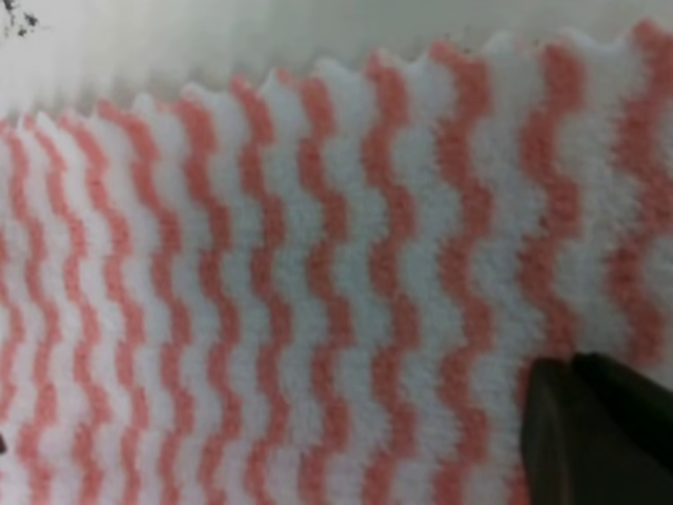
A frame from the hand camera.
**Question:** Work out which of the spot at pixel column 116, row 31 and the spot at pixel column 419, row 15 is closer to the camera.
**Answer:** The spot at pixel column 419, row 15.

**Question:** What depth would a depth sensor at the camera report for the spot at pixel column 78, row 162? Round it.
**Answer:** 16 cm.

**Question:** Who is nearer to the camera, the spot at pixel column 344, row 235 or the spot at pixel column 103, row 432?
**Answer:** The spot at pixel column 344, row 235.

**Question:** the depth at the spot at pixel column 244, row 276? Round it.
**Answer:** 15 cm.

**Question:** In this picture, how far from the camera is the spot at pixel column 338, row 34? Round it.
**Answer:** 13 cm.

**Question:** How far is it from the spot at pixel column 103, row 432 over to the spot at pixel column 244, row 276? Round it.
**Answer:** 6 cm.

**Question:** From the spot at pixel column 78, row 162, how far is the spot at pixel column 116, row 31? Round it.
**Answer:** 3 cm.

